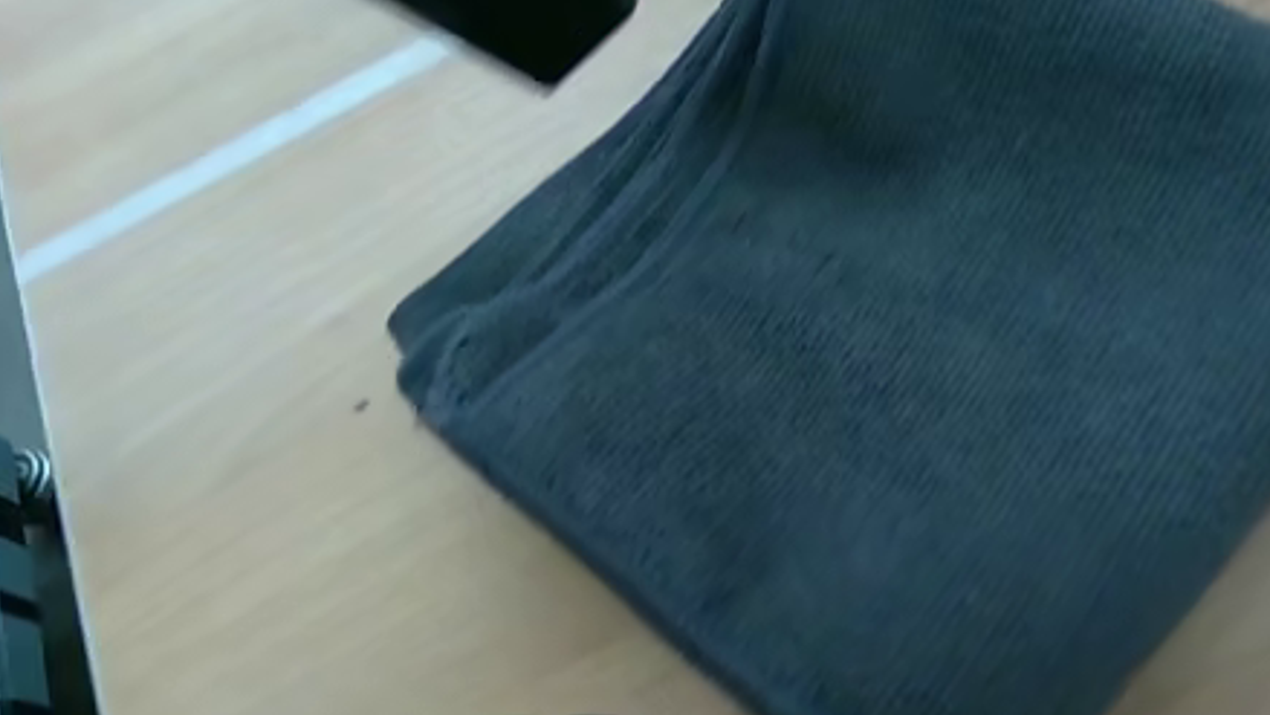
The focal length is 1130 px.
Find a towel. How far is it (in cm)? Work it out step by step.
Pixel: (993, 311)
Opposite edges: (687, 48), (1243, 533)
Apparent size = √((1243 − 687)² + (533 − 48)²) = 738 px
Actual size ≈ 17.0 cm
Depth = focal length × actual size ÷ apparent size = 1130 × 17.0 ÷ 738 = 26.0 cm
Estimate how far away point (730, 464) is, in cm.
23.7
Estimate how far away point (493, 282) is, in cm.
27.8
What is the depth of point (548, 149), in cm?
31.6
